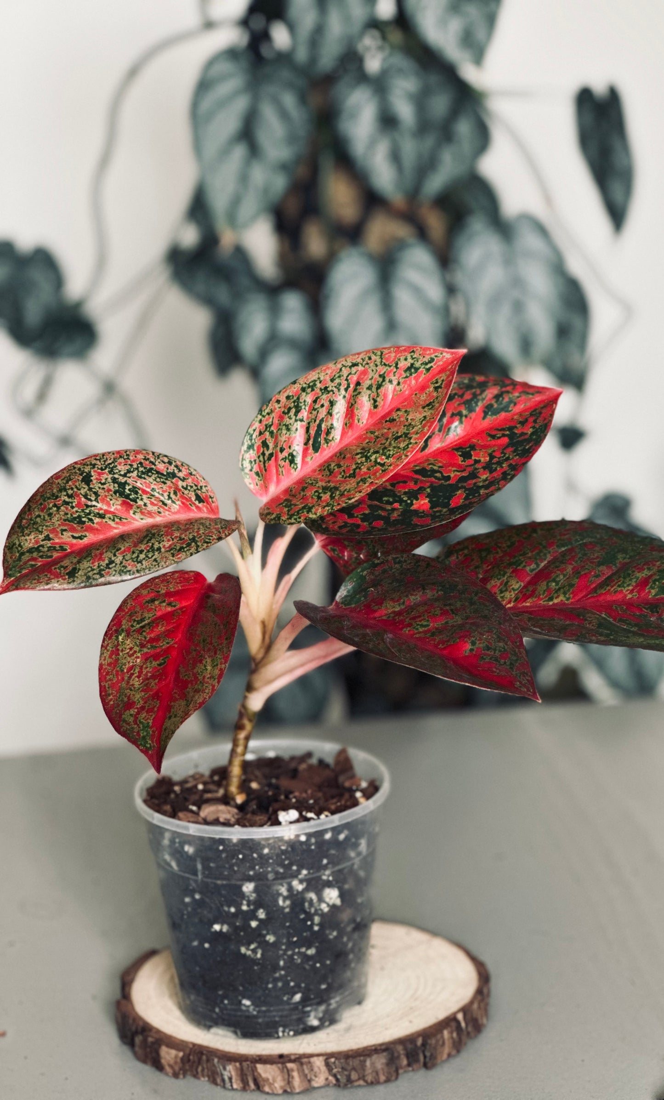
| the clear plastic pot range from camera (inches) | 27.4 |
| the wood slice coaster actual length (inches) | 6.7 |
| Distance (the clear plastic pot at <267, 905>, the red variegated leaf at <454, 459>) (inches) | 8.5 |
| the red variegated leaf at <454, 459> long side (inches) | 4.6 |
